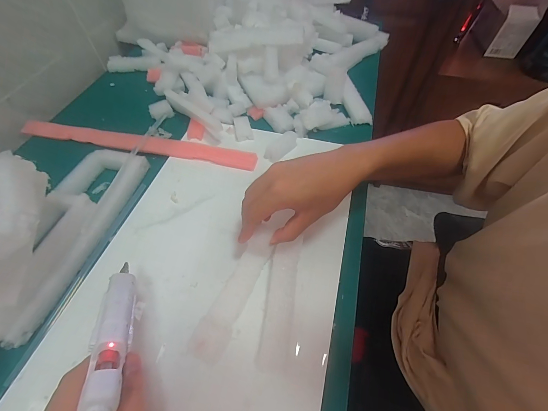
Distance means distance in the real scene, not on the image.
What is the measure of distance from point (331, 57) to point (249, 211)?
467 mm

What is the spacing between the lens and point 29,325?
0.296m

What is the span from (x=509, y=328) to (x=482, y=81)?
3.275 feet

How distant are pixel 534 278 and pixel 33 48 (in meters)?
0.794

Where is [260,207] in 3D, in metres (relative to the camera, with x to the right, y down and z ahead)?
(-0.014, 0.002, 0.275)

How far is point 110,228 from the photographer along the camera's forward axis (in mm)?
379

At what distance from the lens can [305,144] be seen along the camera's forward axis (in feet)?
1.528

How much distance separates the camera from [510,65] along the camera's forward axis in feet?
2.965

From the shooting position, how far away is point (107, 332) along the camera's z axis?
0.201m

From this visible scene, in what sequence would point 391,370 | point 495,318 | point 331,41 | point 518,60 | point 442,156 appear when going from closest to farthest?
point 495,318 → point 442,156 → point 391,370 → point 331,41 → point 518,60

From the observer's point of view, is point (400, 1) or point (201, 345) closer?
point (201, 345)

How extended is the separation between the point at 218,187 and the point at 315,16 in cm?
45.3

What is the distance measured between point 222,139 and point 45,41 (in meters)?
0.393

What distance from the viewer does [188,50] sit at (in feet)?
1.979

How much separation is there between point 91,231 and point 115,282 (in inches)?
5.95

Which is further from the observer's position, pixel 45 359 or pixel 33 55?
pixel 33 55

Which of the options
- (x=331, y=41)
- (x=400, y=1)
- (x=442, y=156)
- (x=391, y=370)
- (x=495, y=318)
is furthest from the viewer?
(x=400, y=1)

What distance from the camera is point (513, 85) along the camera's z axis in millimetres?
901

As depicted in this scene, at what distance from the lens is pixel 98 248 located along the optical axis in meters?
0.363

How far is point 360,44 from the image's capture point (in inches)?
24.20

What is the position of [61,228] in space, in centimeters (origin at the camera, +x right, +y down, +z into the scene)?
(-25.9, 2.9, 32.9)

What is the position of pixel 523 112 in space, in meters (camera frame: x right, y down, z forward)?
(0.262, -0.098, 0.285)
